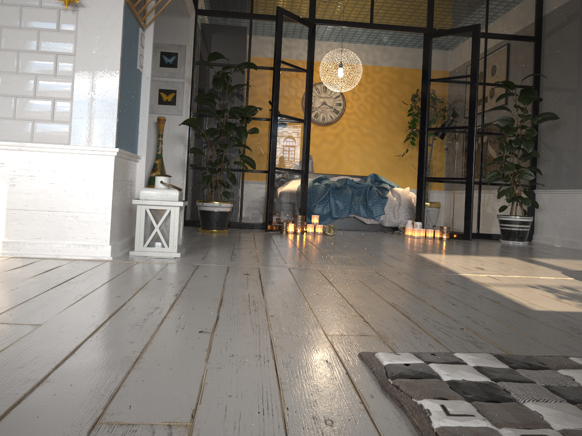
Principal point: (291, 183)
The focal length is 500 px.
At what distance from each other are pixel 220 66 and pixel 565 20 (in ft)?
12.4

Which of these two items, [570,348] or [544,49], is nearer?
[570,348]

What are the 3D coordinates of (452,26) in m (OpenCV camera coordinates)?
(1.86, -1.81, 5.77)

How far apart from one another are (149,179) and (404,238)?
106 inches

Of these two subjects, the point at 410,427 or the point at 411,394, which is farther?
the point at 411,394

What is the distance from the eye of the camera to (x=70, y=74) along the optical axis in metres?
2.66

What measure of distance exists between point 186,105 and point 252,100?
28.3 inches

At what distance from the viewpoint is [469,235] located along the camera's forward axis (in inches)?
208

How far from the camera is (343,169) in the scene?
328 inches

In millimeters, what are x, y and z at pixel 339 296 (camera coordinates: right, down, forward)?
(193, 448, 1994)

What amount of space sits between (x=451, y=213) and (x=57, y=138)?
4.12m

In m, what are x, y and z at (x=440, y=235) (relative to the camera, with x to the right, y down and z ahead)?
(1.57, 0.55, 5.30)

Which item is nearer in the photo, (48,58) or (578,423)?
(578,423)

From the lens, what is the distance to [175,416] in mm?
869

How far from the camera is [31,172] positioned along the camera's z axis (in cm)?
265

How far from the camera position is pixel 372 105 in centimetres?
838

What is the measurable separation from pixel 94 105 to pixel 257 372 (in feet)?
6.61

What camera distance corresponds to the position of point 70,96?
8.71ft

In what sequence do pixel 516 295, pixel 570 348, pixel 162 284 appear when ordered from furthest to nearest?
pixel 516 295 → pixel 162 284 → pixel 570 348

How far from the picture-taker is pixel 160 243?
293cm

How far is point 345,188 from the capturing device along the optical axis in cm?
628

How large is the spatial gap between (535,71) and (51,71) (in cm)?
524

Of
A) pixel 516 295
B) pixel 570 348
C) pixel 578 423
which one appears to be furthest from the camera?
pixel 516 295
